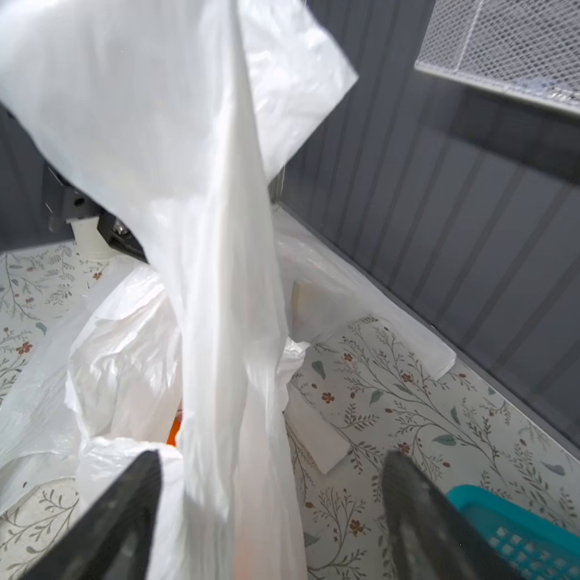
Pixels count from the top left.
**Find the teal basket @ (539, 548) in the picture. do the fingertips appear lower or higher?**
Higher

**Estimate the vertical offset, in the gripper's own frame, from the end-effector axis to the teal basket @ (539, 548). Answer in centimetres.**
Down by 20.4 centimetres

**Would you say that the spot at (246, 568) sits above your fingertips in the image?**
No

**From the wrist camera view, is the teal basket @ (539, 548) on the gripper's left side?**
No

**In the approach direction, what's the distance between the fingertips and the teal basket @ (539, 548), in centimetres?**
8.4 centimetres

